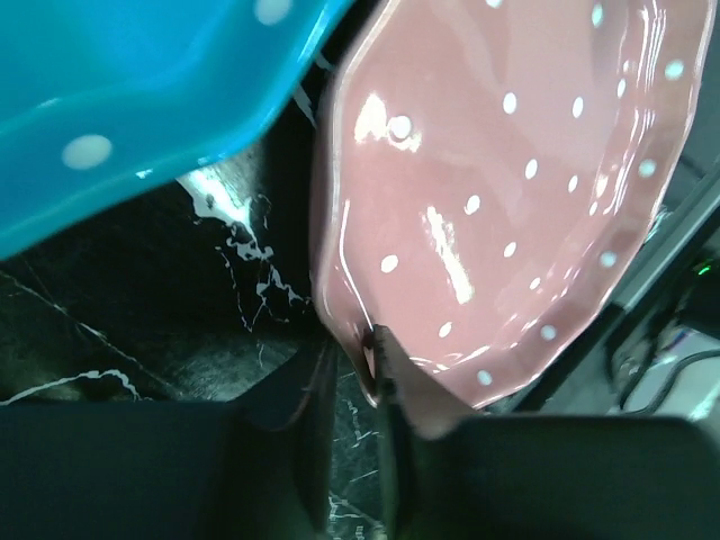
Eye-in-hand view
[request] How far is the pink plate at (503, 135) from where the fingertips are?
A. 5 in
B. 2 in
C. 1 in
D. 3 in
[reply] D
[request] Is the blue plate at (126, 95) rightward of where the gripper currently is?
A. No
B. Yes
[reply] A
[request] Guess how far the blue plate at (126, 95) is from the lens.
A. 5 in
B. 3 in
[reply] B
